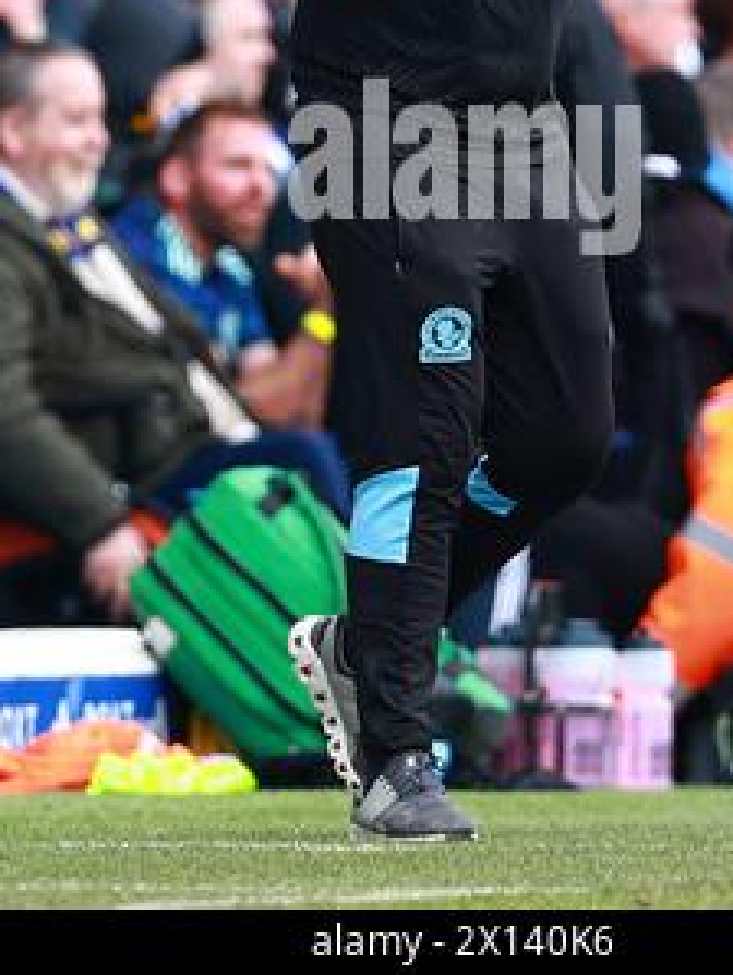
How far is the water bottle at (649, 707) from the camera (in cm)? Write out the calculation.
Edges: (647, 641), (643, 790)
Physical size ~ 34.3 cm
Size in pixels = sqrt((647 - 643)**2 + (790 - 641)**2) = 149 px
Focal length ~ 4720 px
Distance from the camera = focal length * physical size / size in pixels = 4720 * 34.3 / 149 = 1086.6 cm
